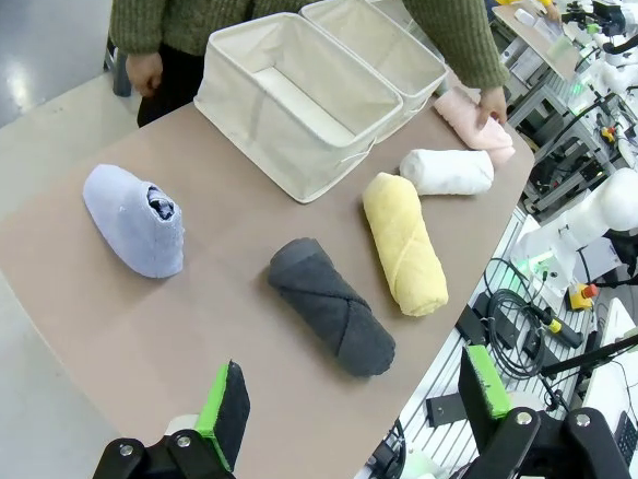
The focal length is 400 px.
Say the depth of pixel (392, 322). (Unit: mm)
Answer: 603 mm
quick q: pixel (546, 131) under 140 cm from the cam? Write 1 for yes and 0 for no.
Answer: 0
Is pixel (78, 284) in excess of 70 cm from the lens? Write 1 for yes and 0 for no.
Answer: 0
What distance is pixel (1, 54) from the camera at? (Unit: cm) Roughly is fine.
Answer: 147 cm
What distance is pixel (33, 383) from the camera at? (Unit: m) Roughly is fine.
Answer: 0.99 m
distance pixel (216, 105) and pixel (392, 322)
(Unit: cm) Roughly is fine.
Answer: 45 cm
